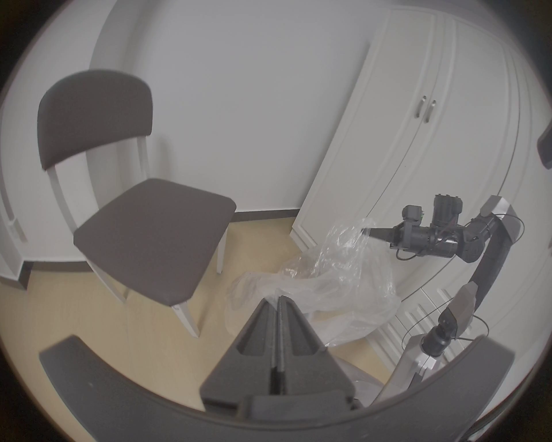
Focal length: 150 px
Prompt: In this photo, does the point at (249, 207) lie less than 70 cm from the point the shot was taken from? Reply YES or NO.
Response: NO

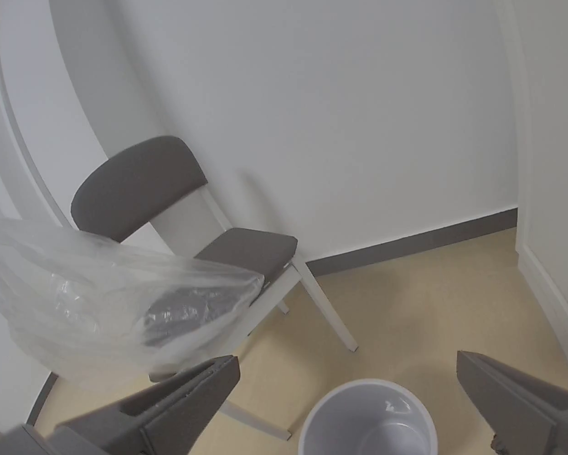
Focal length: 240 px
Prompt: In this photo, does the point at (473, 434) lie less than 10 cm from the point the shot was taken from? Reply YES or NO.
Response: NO

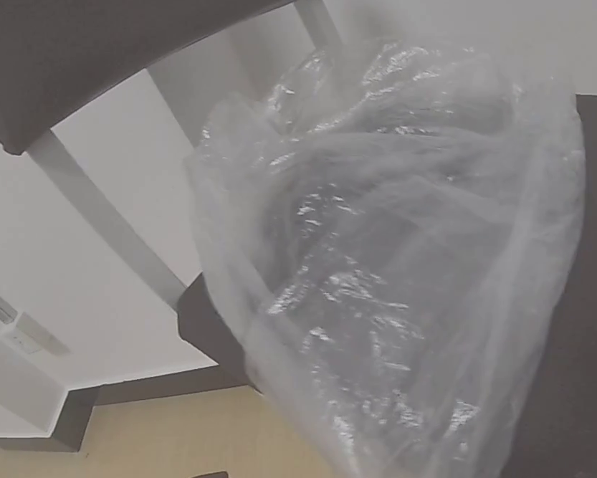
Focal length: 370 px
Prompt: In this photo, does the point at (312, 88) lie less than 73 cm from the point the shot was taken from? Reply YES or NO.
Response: YES

